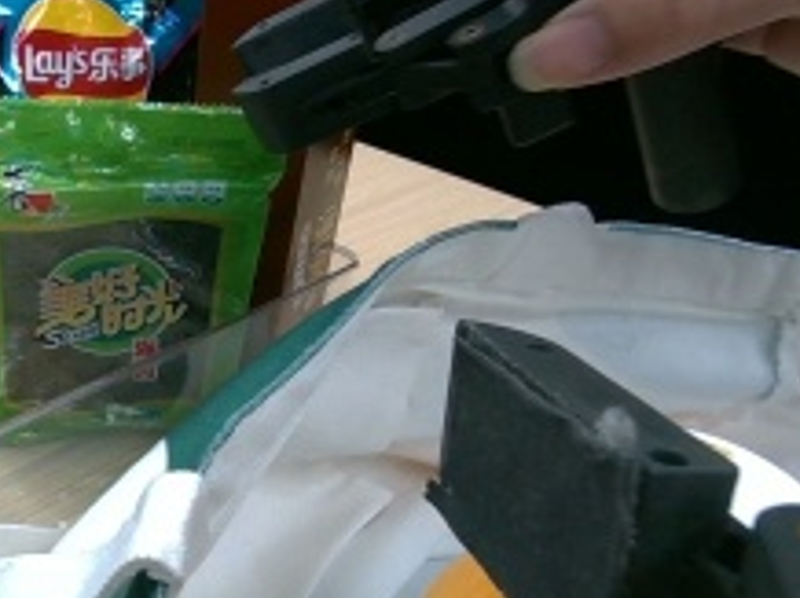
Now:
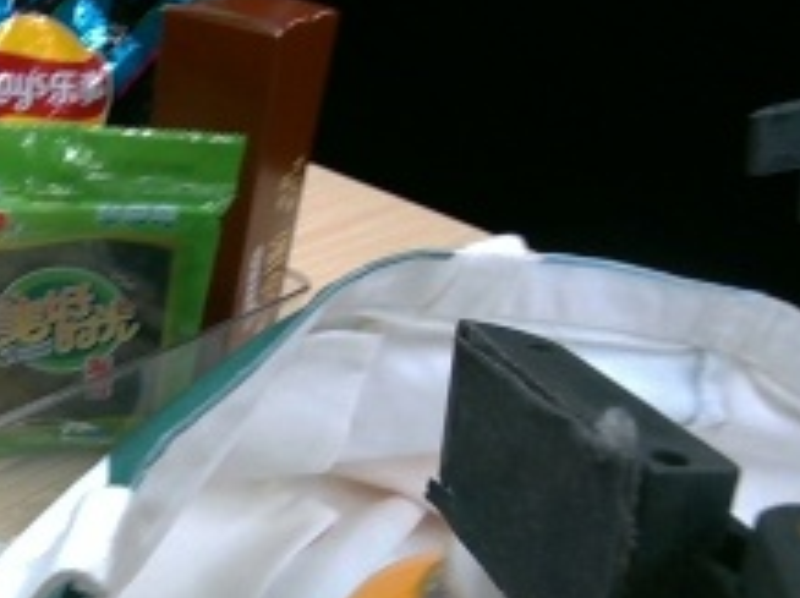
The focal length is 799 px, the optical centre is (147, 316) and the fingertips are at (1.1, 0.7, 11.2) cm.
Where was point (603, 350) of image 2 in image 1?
[672, 321]
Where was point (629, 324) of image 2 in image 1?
[700, 294]
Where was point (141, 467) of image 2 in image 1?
[209, 450]
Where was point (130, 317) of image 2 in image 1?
[176, 298]
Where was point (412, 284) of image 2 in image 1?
[475, 256]
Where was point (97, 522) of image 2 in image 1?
[167, 508]
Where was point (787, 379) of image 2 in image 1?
out of view
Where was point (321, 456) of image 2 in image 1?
[377, 435]
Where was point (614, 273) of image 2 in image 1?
[684, 240]
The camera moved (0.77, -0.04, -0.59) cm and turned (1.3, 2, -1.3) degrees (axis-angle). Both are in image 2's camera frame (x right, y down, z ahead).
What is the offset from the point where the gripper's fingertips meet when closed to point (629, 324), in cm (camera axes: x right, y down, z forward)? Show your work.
Match in image 1: (700, 294)
Lens distortion: small
With the camera's turn undone = (700, 294) rotated by (-1.3, -2, 1.3) degrees = (660, 324)
Disparity in x = 660 - 629 = 31 px
Pixels from centre = 660 - 147 = 513 px
Depth = (focal length * move right - pixels from centre * move ahead) / disparity = (799 * 0.77 - 513 * (-0.59)) / 31 = (615.23 - (-302.67)) / 31 = 917.9 / 31 = 29.6 cm
Right of the camera = (x - centre x) * depth / focal length = (629 - 147) * 29.6 / 799 = 17.9 cm
Down from the camera = (y - centre y) * depth / focal length = (324 - 316) * 29.6 / 799 = 0.3 cm
From the fingertips = (right, down, depth) - fingertips = (17.9, 0.3, 29.6) - (1.1, 0.7, 11.2) = (16.8, -0.4, 18.4) cm
Would the fingertips close on that exact spot? no
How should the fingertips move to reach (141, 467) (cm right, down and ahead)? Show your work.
Match in image 1: (209, 450)
Lens distortion: small
With the camera's turn undone = (209, 450) rotated by (-1.3, -2, 1.3) degrees = (178, 469)
Disparity in x = 178 - 141 = 37 px
Pixels from centre = 178 - 147 = 31 px
Depth = (focal length * move right - pixels from centre * move ahead) / disparity = (799 * 0.77 - 31 * (-0.59)) / 37 = (615.23 - (-18.29)) / 37 = 633.52 / 37 = 17.1 cm
Right of the camera = (x - centre x) * depth / focal length = (141 - 147) * 17.1 / 799 = -0.1 cm
Down from the camera = (y - centre y) * depth / focal length = (467 - 316) * 17.1 / 799 = 3.2 cm
From the fingertips = (right, down, depth) - fingertips = (-0.1, 3.2, 17.1) - (1.1, 0.7, 11.2) = (-1.2, 2.5, 5.9) cm
Would the fingertips close on that exact spot? no
